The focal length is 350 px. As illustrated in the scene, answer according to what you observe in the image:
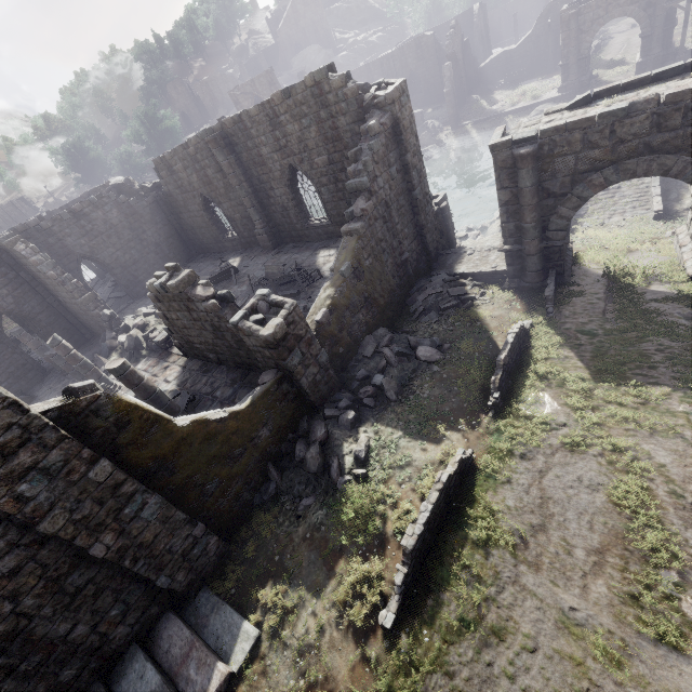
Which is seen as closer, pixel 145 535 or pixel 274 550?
pixel 145 535

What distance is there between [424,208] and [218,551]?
14.7m

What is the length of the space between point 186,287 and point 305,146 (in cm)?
966

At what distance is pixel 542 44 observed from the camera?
127 ft

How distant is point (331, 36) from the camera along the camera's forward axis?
72188mm

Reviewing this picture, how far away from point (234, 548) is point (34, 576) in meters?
3.94

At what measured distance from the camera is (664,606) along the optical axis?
5406 mm

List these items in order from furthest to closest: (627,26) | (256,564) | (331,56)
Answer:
(331,56), (627,26), (256,564)

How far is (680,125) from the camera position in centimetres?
905

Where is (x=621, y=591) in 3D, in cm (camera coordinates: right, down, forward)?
(456, 407, 573)

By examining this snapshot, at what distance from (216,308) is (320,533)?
6.84 metres

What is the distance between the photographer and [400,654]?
6145 mm

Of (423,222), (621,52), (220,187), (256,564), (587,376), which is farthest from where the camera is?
(621,52)

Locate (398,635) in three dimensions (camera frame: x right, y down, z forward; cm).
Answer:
(97, 533, 638)

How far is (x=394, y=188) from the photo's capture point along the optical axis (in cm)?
1386

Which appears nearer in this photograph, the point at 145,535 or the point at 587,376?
the point at 145,535

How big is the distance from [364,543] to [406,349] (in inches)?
257

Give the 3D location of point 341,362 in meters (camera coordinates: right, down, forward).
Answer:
(-0.17, 0.59, 12.25)

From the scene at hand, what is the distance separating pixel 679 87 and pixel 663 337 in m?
6.39

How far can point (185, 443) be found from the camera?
26.1 ft

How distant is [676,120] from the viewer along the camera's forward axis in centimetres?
902

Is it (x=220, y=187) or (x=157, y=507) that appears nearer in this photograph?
(x=157, y=507)

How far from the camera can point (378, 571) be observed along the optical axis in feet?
23.9
